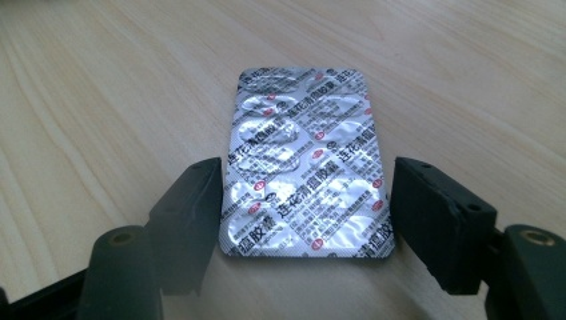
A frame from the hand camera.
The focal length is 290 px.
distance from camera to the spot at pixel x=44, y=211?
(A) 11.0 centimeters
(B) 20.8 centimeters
(A)
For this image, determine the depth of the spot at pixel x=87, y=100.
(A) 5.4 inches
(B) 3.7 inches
(A)
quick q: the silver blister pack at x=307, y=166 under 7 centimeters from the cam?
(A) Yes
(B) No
(B)
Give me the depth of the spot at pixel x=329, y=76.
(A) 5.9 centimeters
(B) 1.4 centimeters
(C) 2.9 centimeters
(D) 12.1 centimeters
(D)
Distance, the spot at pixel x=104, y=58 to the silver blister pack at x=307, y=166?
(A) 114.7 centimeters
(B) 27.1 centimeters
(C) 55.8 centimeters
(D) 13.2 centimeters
(D)
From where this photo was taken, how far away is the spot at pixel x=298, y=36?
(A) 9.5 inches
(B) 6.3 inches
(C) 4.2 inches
(B)
